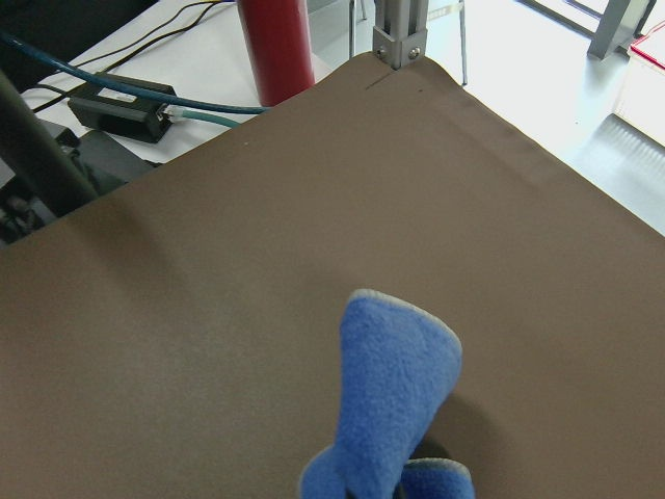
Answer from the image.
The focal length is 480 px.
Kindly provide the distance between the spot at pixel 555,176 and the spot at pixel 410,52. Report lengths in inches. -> 5.9
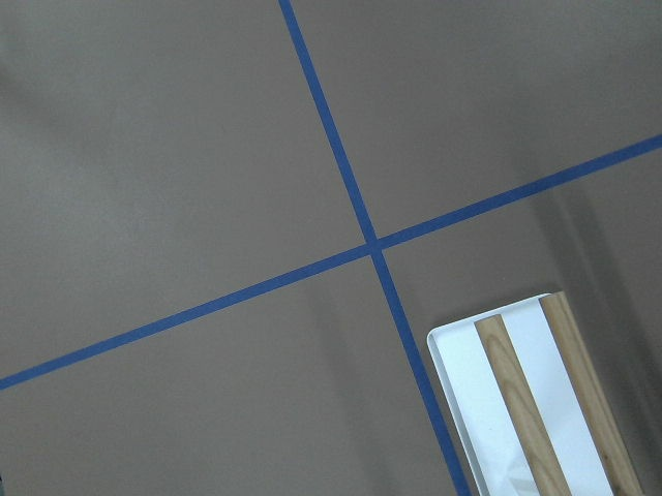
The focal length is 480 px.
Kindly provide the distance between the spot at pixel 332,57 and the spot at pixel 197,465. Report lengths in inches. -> 15.1
